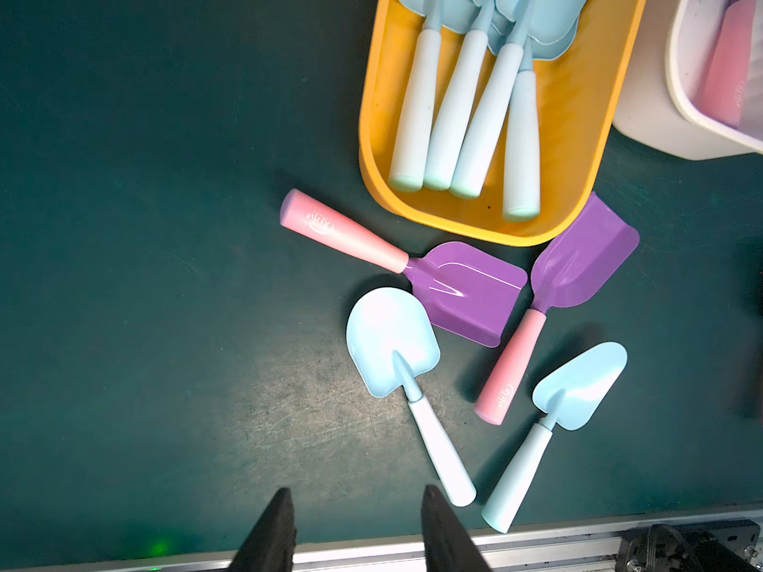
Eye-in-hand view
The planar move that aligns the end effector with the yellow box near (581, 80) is 0.16 m to the right and 0.12 m up.
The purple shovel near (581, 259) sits 0.30 m from the gripper's fingertips.
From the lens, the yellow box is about 0.23 m away.
